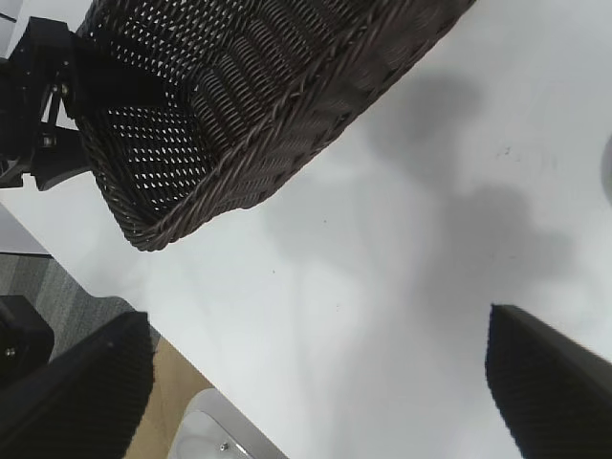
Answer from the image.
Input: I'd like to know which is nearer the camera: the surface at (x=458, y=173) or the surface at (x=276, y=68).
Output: the surface at (x=458, y=173)
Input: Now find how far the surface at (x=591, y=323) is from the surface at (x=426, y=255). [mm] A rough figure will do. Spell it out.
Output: ninety-two millimetres
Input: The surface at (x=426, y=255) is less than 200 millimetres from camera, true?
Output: no
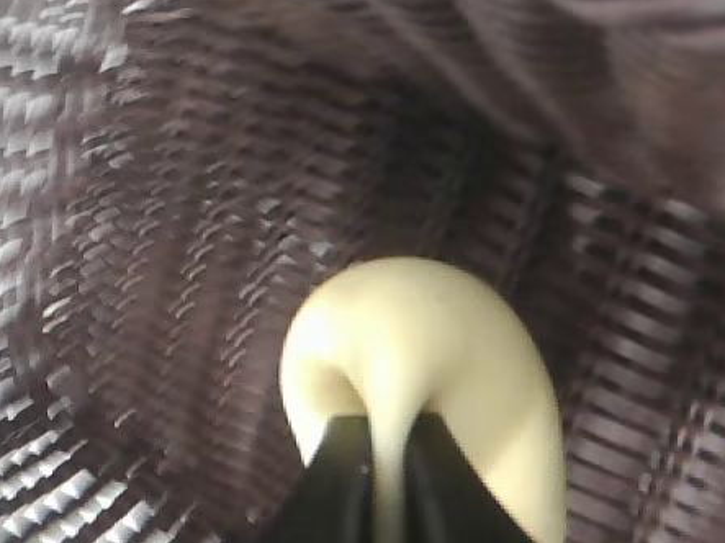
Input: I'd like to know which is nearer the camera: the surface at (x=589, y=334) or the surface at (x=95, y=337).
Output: the surface at (x=589, y=334)
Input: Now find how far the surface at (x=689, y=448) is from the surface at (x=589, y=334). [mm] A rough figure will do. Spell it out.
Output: thirty-two millimetres
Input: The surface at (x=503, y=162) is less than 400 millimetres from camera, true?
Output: yes
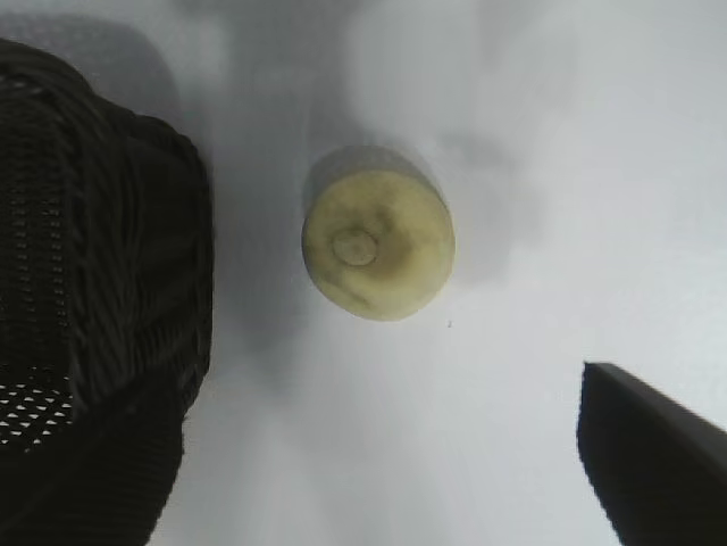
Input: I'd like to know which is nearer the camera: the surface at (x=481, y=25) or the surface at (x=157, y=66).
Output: the surface at (x=481, y=25)
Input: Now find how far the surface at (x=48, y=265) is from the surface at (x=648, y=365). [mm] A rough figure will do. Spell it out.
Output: two hundred sixty-two millimetres
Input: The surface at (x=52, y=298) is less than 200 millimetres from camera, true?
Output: no
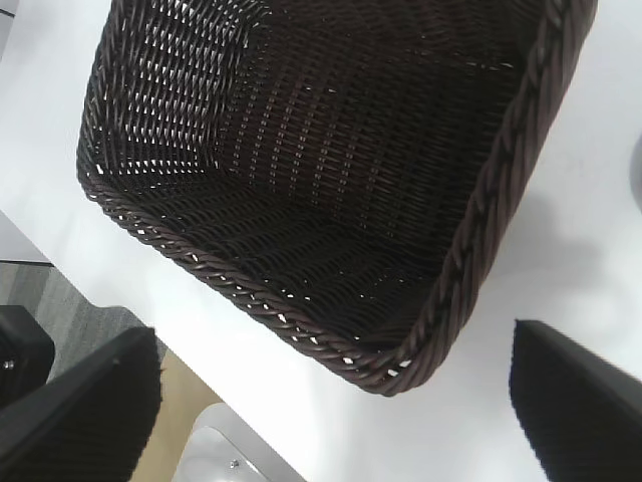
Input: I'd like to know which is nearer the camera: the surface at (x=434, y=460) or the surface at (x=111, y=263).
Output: the surface at (x=434, y=460)
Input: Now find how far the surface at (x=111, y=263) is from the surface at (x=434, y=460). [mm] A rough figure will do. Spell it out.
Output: two hundred ninety-six millimetres
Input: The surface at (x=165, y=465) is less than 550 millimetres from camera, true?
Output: yes
